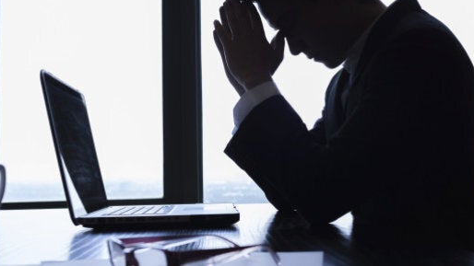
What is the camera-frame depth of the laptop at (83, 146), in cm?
86.7
